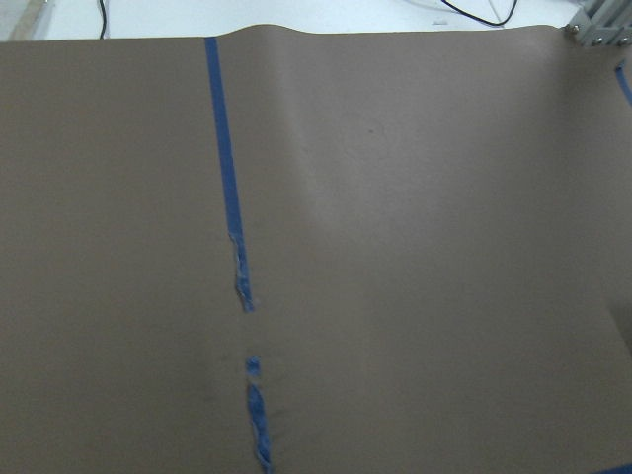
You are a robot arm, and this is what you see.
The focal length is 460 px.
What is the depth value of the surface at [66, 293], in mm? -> 290 millimeters
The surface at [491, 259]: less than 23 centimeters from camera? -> No
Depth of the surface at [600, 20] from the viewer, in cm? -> 44.1 centimeters
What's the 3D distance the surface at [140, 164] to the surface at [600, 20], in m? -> 0.445 meters
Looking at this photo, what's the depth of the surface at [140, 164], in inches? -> 13.3 inches
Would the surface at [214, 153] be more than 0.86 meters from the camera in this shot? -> No
